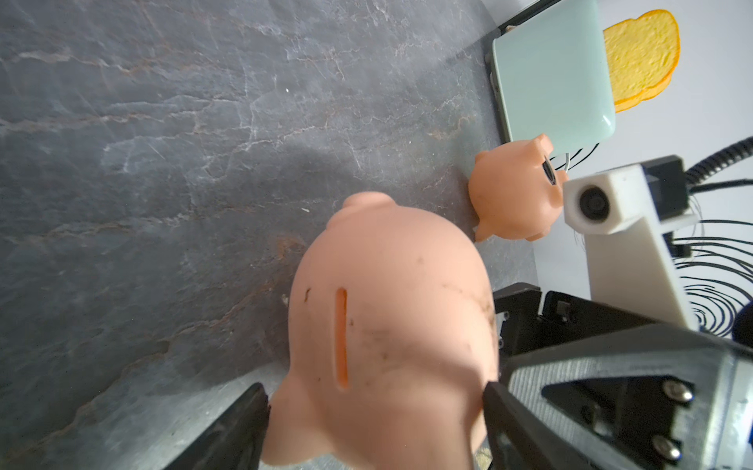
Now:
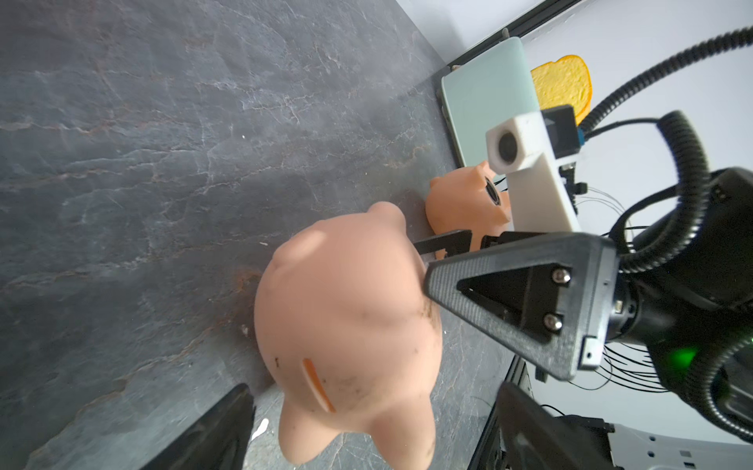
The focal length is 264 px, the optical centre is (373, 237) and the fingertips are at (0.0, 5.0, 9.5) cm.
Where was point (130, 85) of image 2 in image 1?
[171, 21]
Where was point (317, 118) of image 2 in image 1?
[363, 75]
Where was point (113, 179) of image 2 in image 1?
[155, 127]
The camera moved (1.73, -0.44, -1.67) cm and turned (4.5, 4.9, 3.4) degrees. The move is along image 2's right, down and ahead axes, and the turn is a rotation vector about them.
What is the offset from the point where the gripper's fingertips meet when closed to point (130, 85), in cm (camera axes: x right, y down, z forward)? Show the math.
In image 1: (171, 21)
Lens distortion: small
Without the rotation = (171, 21) rotated by (-4.5, -4.9, -3.4) degrees = (134, 52)
Shift in y = 52 - 85 = -33 px
Pixels from centre = 52 - 237 = -185 px
Depth = (focal length * move down - pixels from centre * move ahead) / shift = (264 * (-0.44) - (-185) * (-1.67)) / (-33) = (-116.16 - 308.95) / (-33) = -425.11 / (-33) = 12.9 cm
Right of the camera ≈ -11.9 cm
Down from the camera ≈ -7.0 cm
From the fingertips = (right, down, depth) - fingertips = (-11.9, -7.0, 12.9) - (0.0, 5.0, 9.5) = (-11.9, -12.0, 3.4) cm
If I closed now, would that point be between the fingertips? no
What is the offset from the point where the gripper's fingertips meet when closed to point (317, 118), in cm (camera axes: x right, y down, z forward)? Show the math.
In image 1: (363, 75)
Lens distortion: small
Without the rotation = (363, 75) rotated by (-4.5, -4.9, -3.4) degrees = (333, 103)
Shift in x = 333 - 317 = 16 px
Pixels from centre = 333 - 373 = -40 px
Depth = (focal length * move right - pixels from centre * move ahead) / shift = (264 * 1.73 - (-40) * (-1.67)) / 16 = (456.72 - 66.8) / 16 = 389.92 / 16 = 24.4 cm
Right of the camera ≈ -5.2 cm
Down from the camera ≈ -10.4 cm
From the fingertips = (right, down, depth) - fingertips = (-5.2, -10.4, 24.4) - (0.0, 5.0, 9.5) = (-5.2, -15.4, 14.9) cm
If I closed now, would that point be between the fingertips? no
